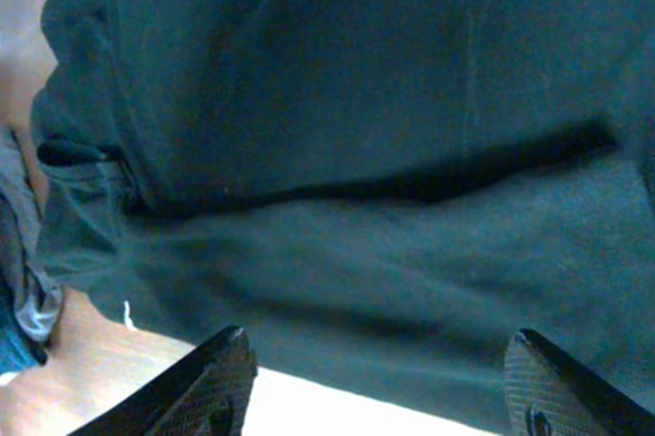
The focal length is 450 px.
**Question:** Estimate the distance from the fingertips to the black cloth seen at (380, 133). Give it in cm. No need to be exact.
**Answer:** 17 cm.

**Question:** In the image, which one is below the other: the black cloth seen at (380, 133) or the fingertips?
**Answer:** The fingertips.

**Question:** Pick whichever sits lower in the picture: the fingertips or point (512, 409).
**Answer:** Point (512, 409).

